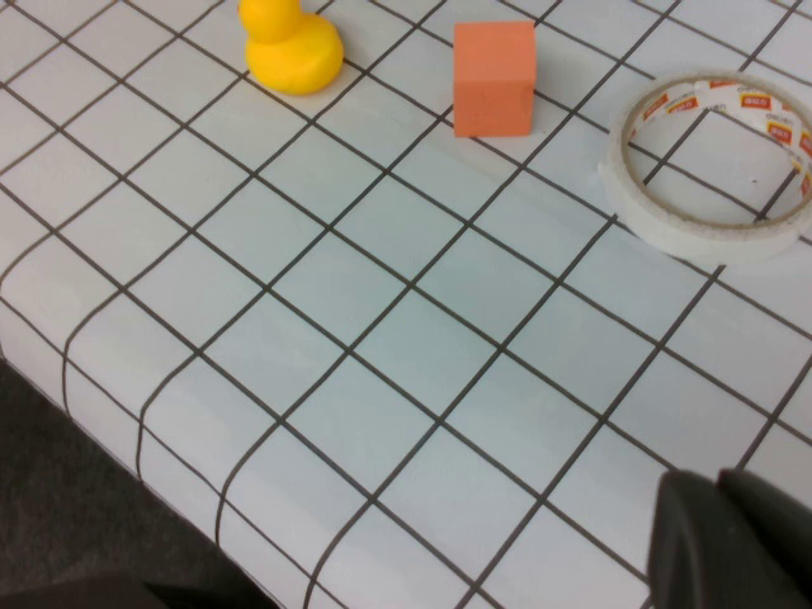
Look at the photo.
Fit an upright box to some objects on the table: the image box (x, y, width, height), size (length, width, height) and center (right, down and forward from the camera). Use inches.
orange cube: [454, 22, 83, 115]; [1.4, 1.4, 1.5]; [1.6, -4.0, 13.9] in

